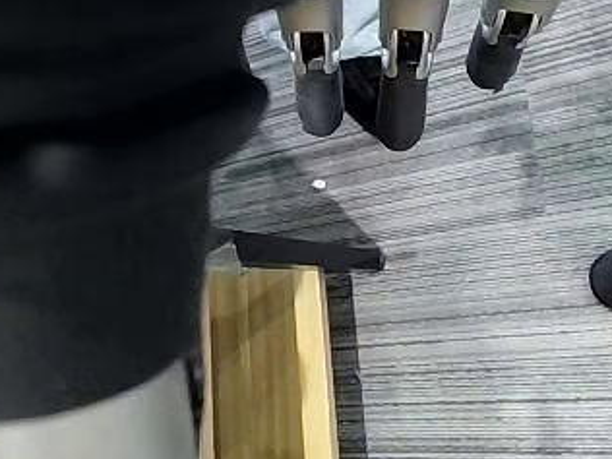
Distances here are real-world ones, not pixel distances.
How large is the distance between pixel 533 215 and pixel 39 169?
567 millimetres

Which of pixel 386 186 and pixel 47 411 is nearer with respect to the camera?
pixel 47 411

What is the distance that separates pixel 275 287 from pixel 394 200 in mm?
167

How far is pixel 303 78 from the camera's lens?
0.146m

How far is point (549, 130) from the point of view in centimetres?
55.4

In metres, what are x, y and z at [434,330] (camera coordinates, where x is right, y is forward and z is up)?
(0.133, 0.614, -0.104)

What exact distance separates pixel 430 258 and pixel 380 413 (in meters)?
0.173

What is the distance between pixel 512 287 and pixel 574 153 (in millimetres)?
144

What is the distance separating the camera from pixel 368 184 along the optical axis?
0.661 meters

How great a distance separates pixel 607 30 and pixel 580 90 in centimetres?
6.3

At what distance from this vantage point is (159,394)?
0.213 feet

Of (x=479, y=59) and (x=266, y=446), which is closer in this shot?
(x=479, y=59)

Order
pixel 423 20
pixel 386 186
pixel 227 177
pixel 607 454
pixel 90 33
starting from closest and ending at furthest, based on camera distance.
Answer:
pixel 90 33
pixel 423 20
pixel 607 454
pixel 386 186
pixel 227 177

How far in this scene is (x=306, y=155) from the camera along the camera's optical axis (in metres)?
0.708

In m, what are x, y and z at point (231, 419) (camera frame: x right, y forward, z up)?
(-0.067, 0.567, -0.171)

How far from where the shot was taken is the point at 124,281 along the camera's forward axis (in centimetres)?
5.8

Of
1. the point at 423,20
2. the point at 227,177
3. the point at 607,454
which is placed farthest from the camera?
the point at 227,177

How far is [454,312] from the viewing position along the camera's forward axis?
60.4cm

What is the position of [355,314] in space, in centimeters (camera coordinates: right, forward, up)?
(5.4, 66.5, -9.4)

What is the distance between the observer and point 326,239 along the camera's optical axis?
68.8 centimetres

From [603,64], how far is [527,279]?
22.1cm

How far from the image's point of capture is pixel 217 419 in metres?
0.563

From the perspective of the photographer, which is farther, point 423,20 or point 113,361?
point 423,20
